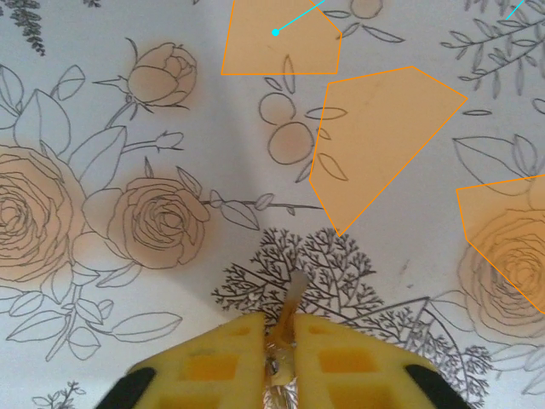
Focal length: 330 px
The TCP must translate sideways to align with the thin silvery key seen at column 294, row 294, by 0.4 cm to the right.
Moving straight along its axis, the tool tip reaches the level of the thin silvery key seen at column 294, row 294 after 0.6 cm.
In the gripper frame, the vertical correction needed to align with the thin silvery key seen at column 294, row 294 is 0.8 cm up.
